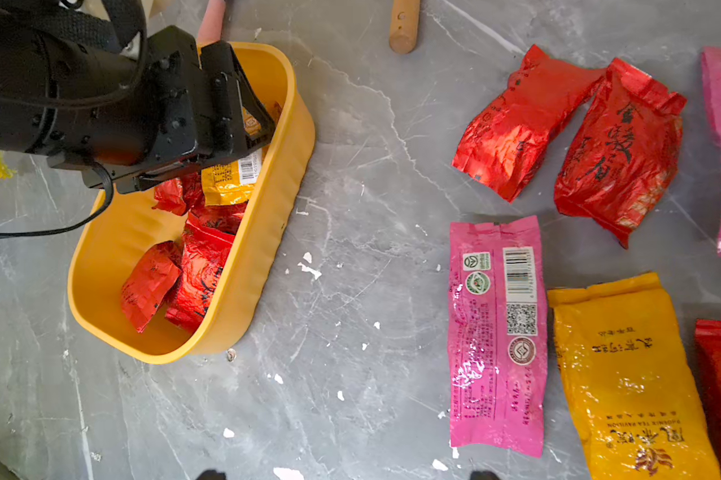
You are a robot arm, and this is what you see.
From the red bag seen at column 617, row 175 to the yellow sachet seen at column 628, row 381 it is 10.9 centimetres.
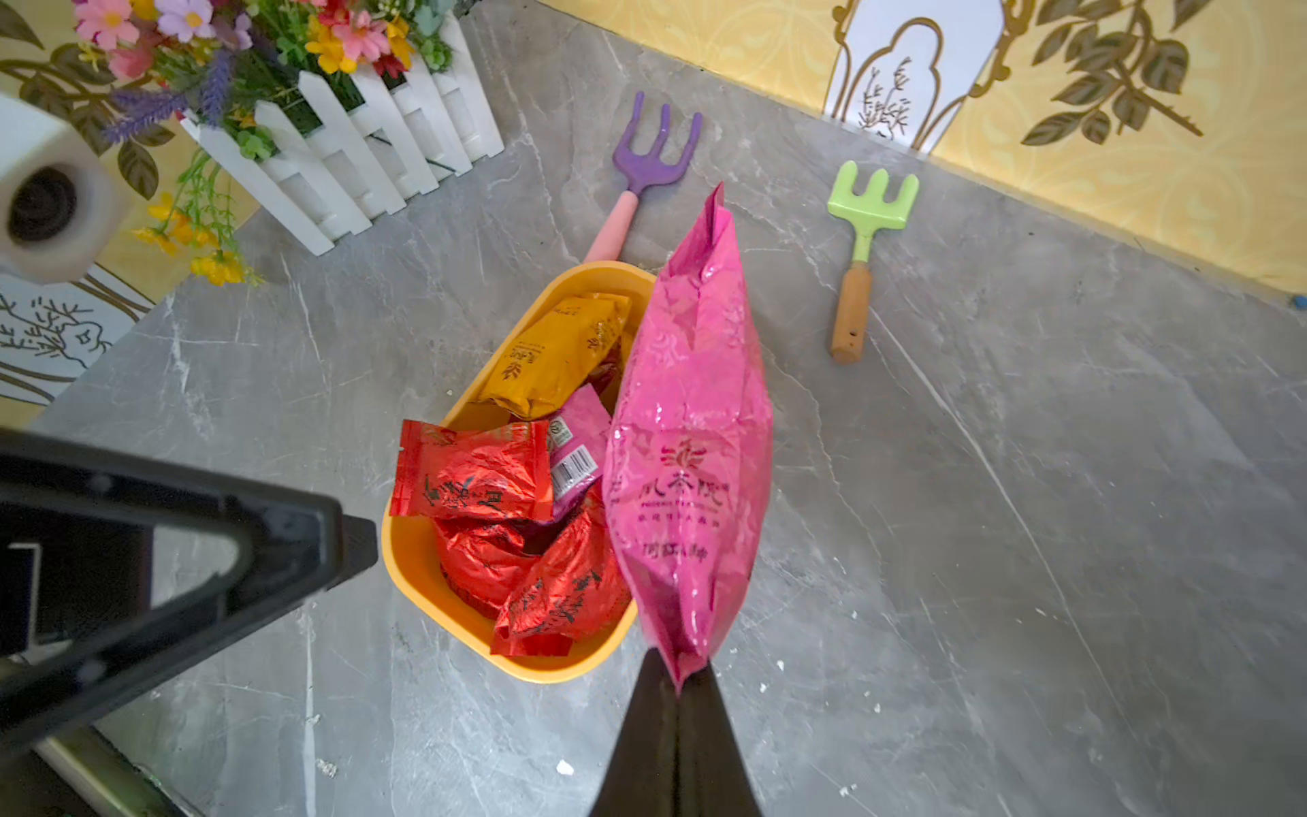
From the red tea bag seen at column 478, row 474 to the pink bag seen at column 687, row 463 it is 19.5 centimetres.
